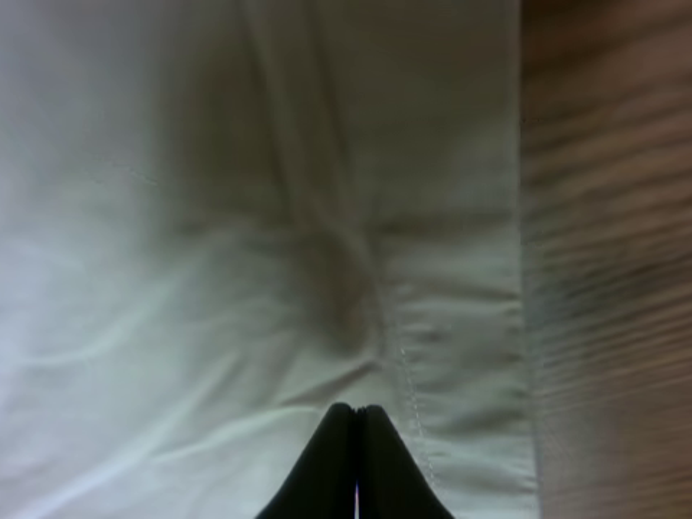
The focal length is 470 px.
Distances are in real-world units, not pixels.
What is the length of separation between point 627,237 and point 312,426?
0.096 m

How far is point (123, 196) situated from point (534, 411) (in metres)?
0.118

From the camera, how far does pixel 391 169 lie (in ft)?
0.289

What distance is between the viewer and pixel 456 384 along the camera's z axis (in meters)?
0.124

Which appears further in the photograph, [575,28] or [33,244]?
[33,244]

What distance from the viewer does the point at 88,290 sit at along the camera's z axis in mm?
111

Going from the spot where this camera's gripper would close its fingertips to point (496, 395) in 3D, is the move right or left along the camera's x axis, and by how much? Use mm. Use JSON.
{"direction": "right", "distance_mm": 39}

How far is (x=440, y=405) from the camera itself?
12.9 centimetres

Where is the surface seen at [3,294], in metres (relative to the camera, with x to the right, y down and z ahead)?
(-0.083, 0.009, 0.114)

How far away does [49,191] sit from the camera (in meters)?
0.095

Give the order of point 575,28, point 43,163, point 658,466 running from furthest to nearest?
point 658,466 → point 43,163 → point 575,28

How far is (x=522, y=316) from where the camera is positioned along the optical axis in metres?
0.108

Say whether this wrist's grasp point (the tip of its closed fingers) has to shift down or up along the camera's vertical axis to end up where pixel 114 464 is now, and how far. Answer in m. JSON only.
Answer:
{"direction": "down", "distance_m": 0.033}

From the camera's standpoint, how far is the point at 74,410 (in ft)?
0.454

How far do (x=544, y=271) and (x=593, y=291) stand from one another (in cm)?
1.3

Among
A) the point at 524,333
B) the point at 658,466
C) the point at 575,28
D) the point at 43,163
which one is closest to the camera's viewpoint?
the point at 575,28

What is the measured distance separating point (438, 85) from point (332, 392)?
0.084 meters

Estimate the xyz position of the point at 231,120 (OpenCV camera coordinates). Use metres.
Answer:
(-0.020, -0.025, 0.084)

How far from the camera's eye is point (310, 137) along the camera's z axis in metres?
0.085

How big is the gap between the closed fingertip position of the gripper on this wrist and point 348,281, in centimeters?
3.1

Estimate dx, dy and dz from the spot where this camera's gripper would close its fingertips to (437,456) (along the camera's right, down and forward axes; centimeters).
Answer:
(2.7, 2.6, 4.9)

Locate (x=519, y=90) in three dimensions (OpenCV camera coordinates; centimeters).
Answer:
(2.9, -2.8, 7.7)

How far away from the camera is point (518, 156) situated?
8.4 cm

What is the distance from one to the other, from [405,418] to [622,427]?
0.205 ft

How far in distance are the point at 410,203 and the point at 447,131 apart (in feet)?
0.053

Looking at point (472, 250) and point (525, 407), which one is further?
point (525, 407)
